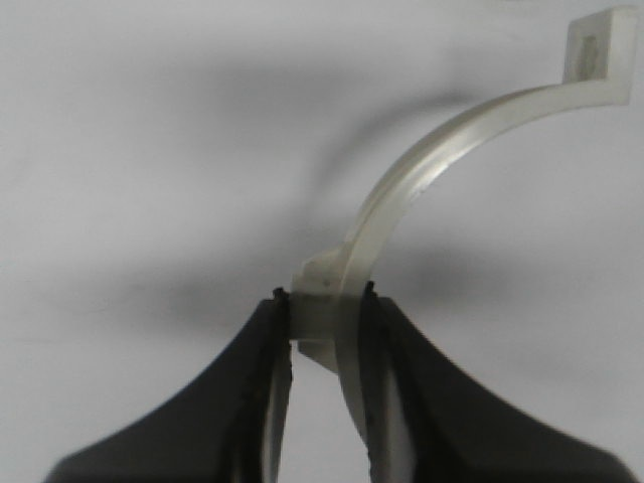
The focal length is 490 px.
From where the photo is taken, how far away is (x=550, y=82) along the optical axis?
19.2 cm

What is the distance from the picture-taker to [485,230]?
0.199 meters

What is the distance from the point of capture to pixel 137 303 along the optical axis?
18.4cm

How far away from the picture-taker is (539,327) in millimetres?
209

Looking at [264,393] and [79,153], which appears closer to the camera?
[264,393]

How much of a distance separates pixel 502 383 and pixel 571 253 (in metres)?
0.062

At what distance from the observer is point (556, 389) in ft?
0.709

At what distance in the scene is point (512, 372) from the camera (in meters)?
0.211

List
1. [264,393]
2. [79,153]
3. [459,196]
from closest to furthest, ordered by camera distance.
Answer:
[264,393], [79,153], [459,196]

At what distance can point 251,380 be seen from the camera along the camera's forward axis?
8.2cm

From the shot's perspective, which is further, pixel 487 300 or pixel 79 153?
pixel 487 300

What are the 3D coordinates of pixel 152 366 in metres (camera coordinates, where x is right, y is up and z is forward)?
(-0.065, -0.056, 0.189)

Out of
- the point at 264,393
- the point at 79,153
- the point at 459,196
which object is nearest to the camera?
the point at 264,393

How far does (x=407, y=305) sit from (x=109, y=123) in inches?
5.14

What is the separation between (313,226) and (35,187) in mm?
98

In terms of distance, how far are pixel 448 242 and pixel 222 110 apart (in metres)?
0.100

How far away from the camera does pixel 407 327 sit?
105mm

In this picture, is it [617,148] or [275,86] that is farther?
[617,148]

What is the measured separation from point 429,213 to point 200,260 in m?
0.090

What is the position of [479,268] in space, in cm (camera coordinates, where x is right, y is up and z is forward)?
(6.4, -2.0, 20.1)

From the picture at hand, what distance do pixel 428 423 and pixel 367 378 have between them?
0.163 ft

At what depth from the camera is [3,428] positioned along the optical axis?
0.185m

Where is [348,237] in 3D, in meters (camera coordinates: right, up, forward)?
(0.007, -0.005, 0.132)
